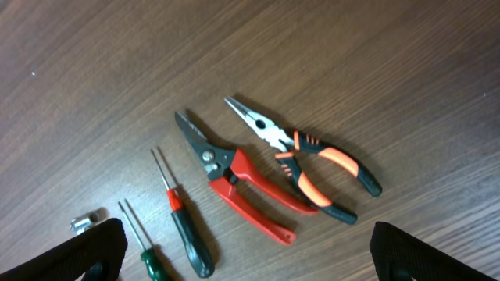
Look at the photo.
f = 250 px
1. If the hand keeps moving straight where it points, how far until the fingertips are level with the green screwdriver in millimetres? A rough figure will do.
122 mm
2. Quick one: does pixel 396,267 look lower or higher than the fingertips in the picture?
Lower
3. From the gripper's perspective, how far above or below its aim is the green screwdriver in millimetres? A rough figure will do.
Down: 172 mm
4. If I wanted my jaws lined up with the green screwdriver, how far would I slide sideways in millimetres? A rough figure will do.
Left: 103 mm
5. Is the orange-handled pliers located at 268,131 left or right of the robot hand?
Right
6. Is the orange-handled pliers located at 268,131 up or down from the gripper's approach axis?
Down
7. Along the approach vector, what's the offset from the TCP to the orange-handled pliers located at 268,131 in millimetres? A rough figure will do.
151 mm
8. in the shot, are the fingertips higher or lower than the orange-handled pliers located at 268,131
Lower
